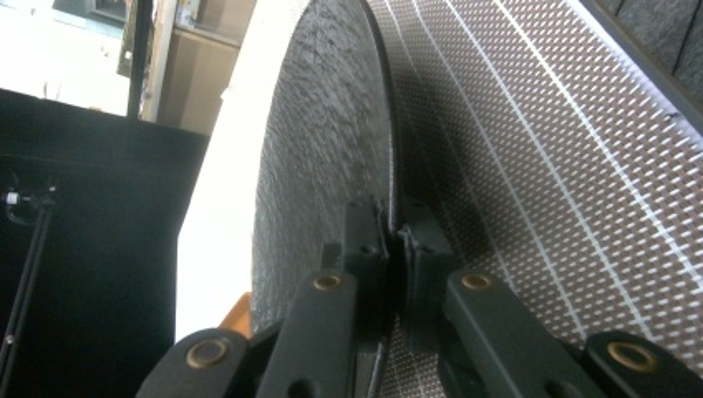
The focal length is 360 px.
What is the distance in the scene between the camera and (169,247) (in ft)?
4.773

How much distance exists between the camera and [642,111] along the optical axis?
0.263 ft

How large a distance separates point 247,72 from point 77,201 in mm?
1245

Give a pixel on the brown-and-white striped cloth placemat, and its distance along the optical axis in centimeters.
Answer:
(533, 166), 10.2 centimeters

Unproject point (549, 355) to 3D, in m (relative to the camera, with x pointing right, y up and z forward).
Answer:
(0.029, -0.022, 0.051)

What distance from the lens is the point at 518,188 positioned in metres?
0.105

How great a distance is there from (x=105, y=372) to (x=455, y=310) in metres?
1.546

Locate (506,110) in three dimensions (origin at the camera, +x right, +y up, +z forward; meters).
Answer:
(0.049, 0.028, 0.111)

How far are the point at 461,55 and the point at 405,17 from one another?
5.0 cm

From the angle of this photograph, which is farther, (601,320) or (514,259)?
(514,259)

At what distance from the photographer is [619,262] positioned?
0.081m

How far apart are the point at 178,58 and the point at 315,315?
1.837 m

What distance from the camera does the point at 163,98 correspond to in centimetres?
174.2

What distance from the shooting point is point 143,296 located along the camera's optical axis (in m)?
1.362

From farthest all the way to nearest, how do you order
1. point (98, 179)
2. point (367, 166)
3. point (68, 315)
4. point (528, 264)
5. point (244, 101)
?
point (98, 179) > point (68, 315) > point (244, 101) > point (367, 166) > point (528, 264)

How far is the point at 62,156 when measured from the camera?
1.258 m

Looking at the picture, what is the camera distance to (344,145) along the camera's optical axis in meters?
0.172

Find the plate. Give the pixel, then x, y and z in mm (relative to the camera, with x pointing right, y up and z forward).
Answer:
(322, 166), at (-15, 18, 192)

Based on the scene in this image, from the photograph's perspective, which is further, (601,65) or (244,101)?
(244,101)
